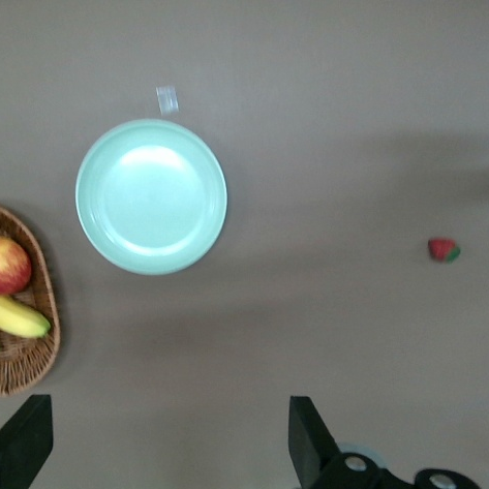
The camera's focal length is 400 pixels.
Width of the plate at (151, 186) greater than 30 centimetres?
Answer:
No
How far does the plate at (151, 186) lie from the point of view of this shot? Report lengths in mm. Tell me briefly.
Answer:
Measured from the camera, the plate at (151, 186) is 537 millimetres away.
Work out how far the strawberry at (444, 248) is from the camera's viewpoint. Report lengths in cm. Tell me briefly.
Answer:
The strawberry at (444, 248) is at a depth of 54.5 centimetres.
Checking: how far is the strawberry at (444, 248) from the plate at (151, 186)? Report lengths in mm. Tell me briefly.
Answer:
From the strawberry at (444, 248) to the plate at (151, 186) it is 408 millimetres.
